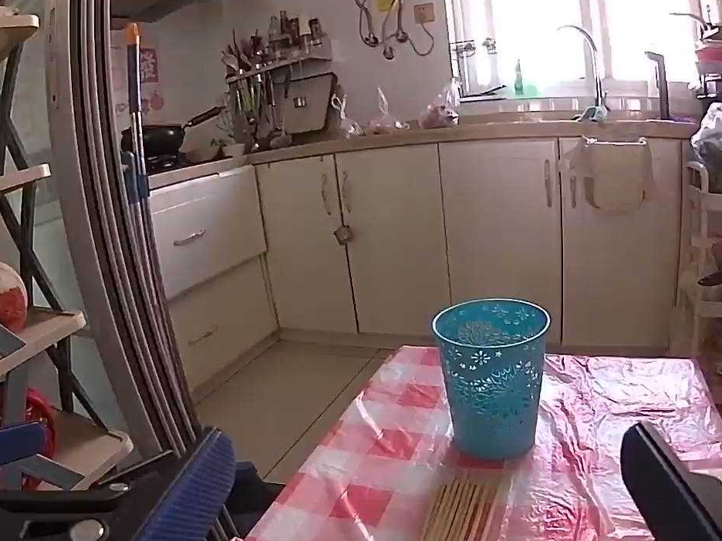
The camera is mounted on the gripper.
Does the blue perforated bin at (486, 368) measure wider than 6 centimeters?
Yes.
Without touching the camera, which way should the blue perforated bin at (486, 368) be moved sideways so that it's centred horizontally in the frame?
Left.
